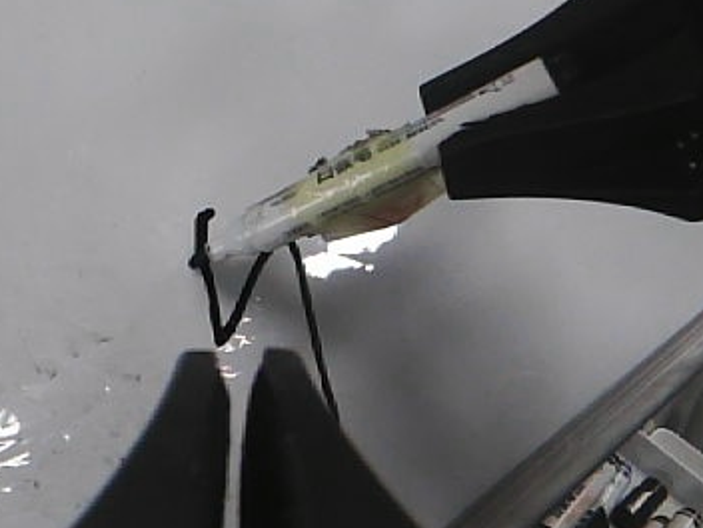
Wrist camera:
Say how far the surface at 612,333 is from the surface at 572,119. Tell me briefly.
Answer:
Approximately 8.1 inches.
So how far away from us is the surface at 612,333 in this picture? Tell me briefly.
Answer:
It's 17.6 inches away.
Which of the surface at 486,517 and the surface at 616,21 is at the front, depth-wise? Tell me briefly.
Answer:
The surface at 616,21.
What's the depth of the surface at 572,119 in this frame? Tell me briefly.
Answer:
That's 10.2 inches.
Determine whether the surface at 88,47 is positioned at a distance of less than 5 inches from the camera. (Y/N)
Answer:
N
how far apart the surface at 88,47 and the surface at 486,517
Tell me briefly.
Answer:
Close to 8.4 inches.
